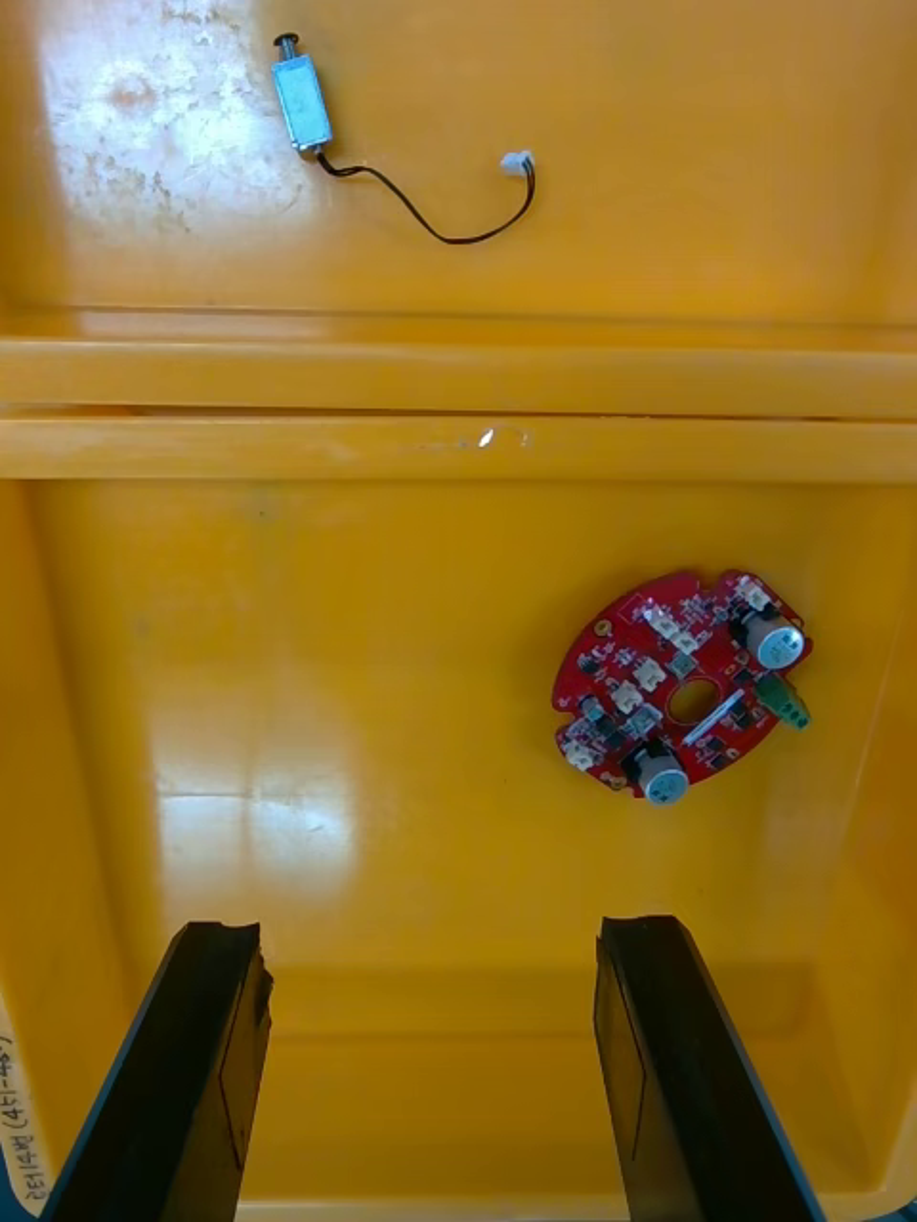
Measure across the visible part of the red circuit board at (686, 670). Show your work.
Real span ≈ 8.9 cm
Endpoints: (587, 770), (768, 589)
Span in the image = √((768 - 587)² + (770 - 589)²) = 256 px
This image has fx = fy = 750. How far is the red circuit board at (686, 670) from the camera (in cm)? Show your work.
Distance from the camera = focal length · real span / span in the image = 750 · 8.9 / 256 = 26.1 cm
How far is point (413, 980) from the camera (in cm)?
32.3
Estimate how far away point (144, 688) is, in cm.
27.0
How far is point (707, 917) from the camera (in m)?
0.314
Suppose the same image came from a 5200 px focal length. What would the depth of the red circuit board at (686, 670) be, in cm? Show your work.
Distance from the camera = focal length · real span / span in the image = 5200 · 8.9 / 256 = 180.8 cm
